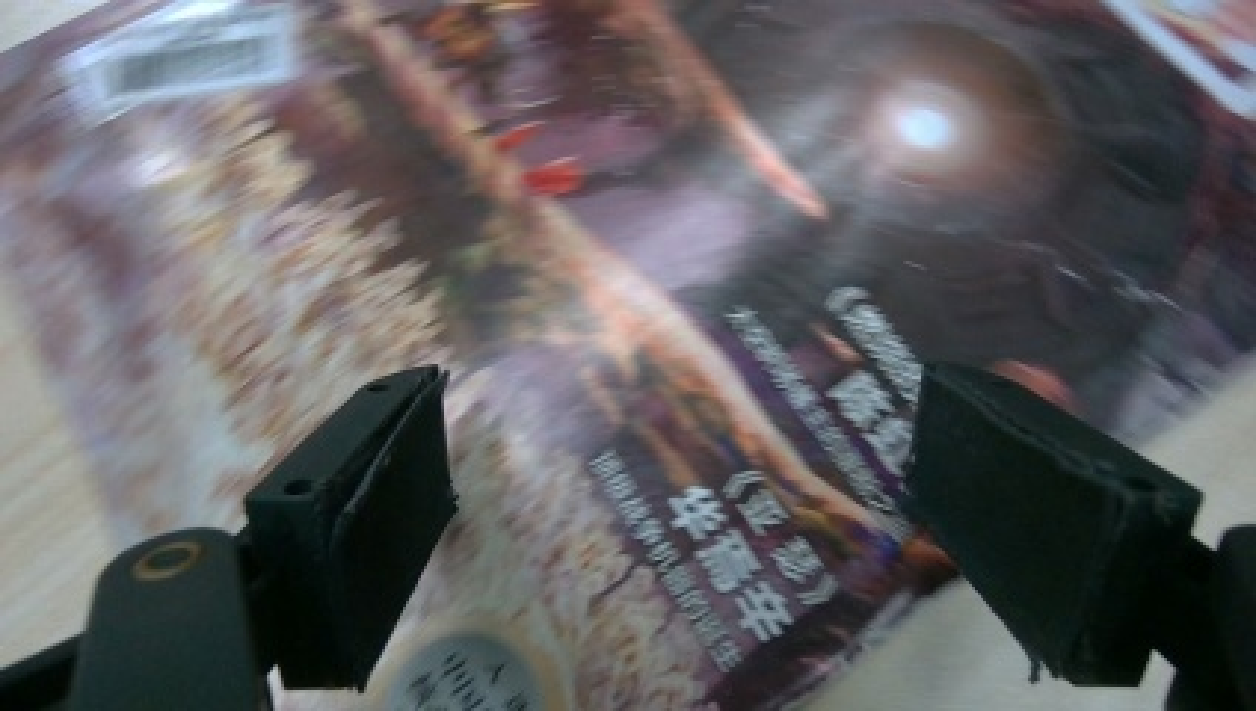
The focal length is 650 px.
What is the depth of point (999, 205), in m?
0.12
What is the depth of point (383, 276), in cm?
12.6
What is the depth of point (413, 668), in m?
0.10
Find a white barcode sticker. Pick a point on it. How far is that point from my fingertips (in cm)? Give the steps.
Where the fingertips would meet: pixel (682, 398), depth ≈ 11.4 cm
White barcode sticker: pixel (185, 51), depth ≈ 14.4 cm
Ahead = object depth − fingertip depth = 14.4 − 11.4 = 3.0 cm
Right of the fingertips ≈ -11.0 cm
Down from the fingertips ≈ -7.6 cm
Straight-line distance = √(ahead² + right² + down²) = √(3.0² + (-11.0)² + (-7.6)²) = 13.7 cm
